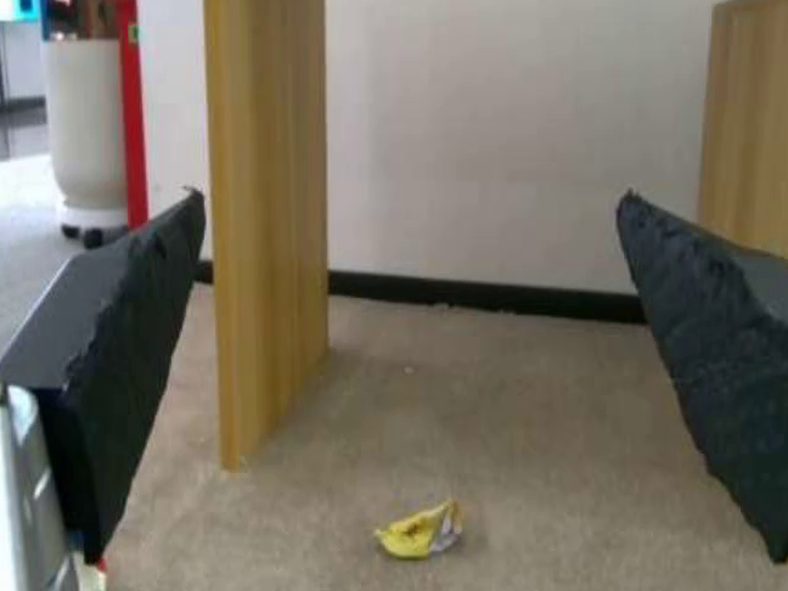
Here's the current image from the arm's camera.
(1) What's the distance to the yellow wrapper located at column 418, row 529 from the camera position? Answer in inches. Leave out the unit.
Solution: 28.8
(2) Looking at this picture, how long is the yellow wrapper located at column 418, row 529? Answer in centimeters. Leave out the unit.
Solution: 10.2
